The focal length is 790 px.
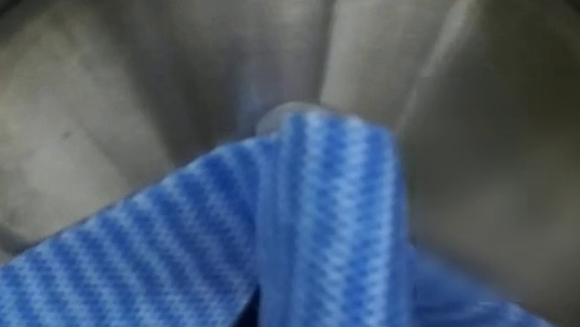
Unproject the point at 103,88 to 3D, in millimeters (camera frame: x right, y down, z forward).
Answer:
(-43, -18, 181)

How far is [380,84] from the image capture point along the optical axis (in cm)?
19.0

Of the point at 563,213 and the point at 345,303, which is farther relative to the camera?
the point at 563,213

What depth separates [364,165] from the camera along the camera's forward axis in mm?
136

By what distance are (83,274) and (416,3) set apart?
9.5cm

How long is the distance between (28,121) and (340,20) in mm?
75

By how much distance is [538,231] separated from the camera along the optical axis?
0.658 ft

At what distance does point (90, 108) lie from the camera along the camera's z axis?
0.181 metres

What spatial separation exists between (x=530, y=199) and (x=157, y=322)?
95mm

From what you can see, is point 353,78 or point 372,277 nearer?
point 372,277

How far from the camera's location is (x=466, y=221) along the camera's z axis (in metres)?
0.197

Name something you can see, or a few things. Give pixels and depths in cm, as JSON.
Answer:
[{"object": "striped blue cloth", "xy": [337, 274], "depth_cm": 13.0}]

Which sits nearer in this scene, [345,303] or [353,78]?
[345,303]

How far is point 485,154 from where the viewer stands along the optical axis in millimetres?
197

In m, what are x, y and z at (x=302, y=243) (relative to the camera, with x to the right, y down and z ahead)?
(0.002, 0.013, 0.134)

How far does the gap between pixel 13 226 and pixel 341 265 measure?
0.087 meters

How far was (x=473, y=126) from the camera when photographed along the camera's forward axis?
196 millimetres

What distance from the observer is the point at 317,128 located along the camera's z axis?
0.139 meters
